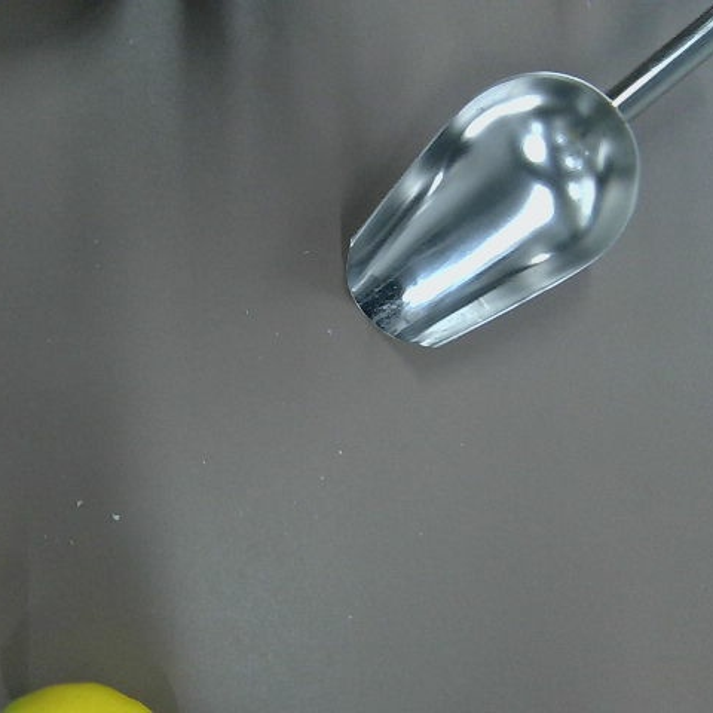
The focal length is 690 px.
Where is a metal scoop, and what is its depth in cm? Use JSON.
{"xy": [495, 207], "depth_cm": 33.9}
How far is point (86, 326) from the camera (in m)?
0.345
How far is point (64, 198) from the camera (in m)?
0.342
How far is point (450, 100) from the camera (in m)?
0.362
